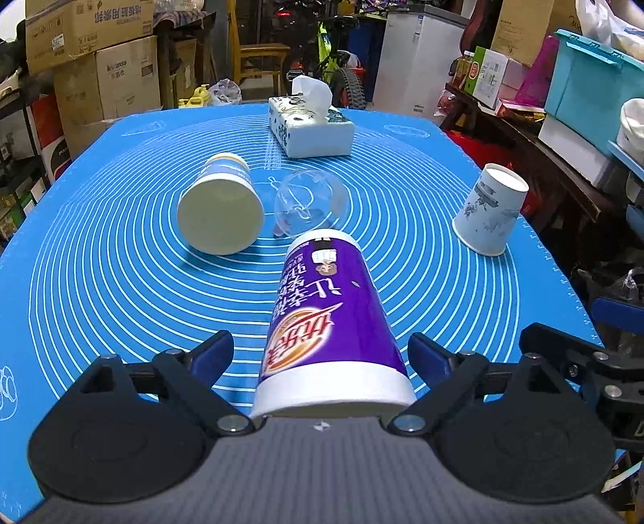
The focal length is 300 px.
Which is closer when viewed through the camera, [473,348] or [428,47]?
[473,348]

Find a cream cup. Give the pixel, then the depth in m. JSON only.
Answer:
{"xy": [221, 210], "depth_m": 0.212}

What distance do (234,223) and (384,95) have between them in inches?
67.91

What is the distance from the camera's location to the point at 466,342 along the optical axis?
0.204m

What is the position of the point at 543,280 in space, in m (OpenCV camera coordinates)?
(0.239, 0.016, 0.263)

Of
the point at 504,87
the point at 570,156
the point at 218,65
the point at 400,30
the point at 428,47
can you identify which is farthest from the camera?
the point at 218,65

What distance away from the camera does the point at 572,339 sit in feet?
0.301

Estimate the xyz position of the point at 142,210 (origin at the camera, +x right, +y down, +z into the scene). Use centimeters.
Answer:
(-18.9, -5.7, 27.0)

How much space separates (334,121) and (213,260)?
23.4 centimetres

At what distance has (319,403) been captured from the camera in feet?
0.260

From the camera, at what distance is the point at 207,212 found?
0.210m

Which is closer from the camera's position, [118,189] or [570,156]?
[118,189]

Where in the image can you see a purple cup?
[328, 319]

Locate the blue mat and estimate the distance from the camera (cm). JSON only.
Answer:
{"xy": [101, 282], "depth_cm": 20.2}

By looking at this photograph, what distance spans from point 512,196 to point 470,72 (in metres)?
1.026

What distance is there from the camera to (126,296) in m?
0.198

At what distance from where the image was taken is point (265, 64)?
1.987 metres

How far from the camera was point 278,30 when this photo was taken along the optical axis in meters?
2.196

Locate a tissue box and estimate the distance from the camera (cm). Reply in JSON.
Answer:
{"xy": [310, 129], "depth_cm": 34.2}

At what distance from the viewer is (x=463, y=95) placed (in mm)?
955

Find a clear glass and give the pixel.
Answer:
[310,202]

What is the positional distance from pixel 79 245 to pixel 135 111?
0.934 metres
